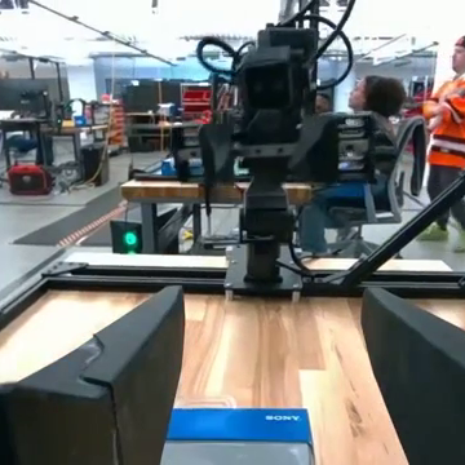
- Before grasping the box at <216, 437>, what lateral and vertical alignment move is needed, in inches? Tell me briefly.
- That's 1.3 inches to the left and 7.5 inches down.
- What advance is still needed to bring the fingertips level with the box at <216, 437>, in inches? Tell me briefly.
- Roughly 5.6 inches.
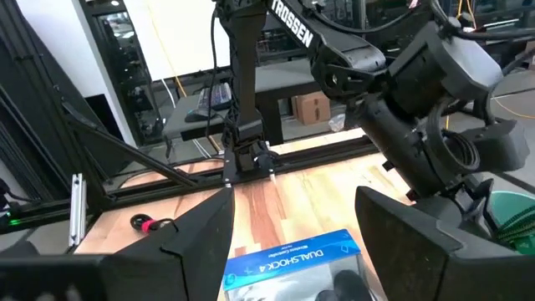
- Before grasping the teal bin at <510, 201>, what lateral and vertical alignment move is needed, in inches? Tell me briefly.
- That's 11.7 inches to the right and 5.1 inches down.
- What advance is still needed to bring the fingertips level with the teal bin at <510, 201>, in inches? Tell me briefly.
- Roughly 8.2 inches.
